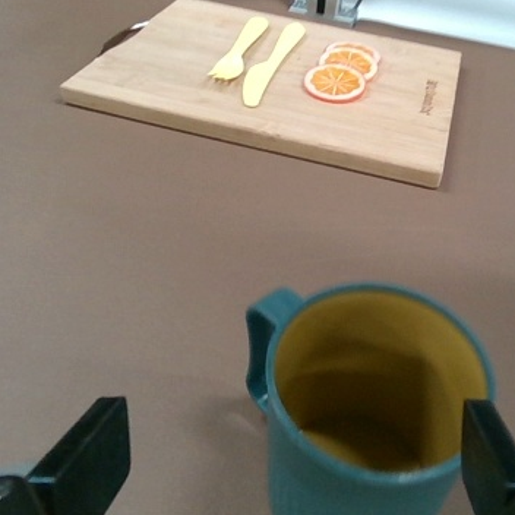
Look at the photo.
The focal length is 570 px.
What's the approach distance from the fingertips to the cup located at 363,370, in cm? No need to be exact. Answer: 9 cm
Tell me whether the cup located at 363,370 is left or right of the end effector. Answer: right
